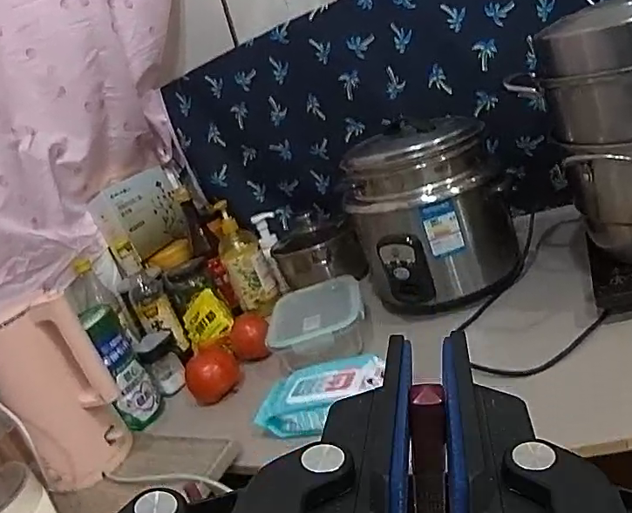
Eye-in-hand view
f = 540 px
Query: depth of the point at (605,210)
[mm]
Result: 587
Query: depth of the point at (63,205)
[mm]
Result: 975
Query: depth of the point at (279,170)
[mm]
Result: 1171
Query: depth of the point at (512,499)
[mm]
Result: 69
